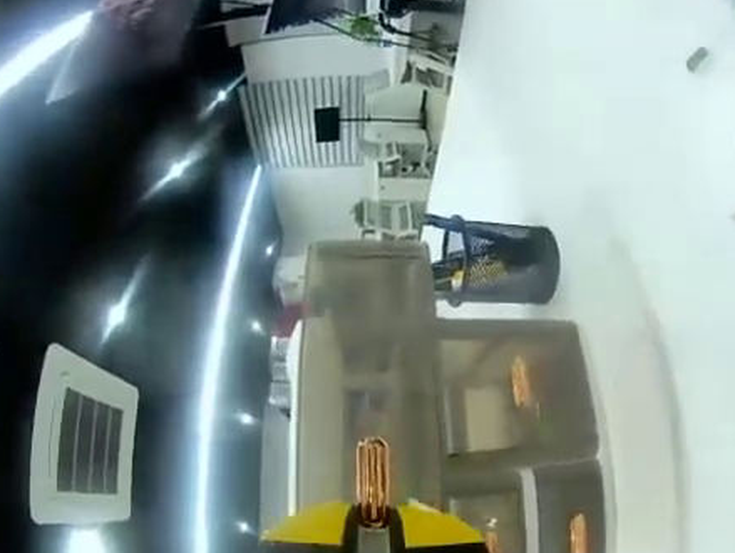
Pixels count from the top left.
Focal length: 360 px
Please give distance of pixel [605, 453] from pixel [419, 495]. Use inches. 7.0 in.
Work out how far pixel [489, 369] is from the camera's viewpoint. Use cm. 23.4 cm.
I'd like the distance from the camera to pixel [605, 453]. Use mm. 192 mm.
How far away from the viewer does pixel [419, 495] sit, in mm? 116 mm.
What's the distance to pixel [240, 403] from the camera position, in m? 4.474 m.
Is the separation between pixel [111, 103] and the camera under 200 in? Yes.
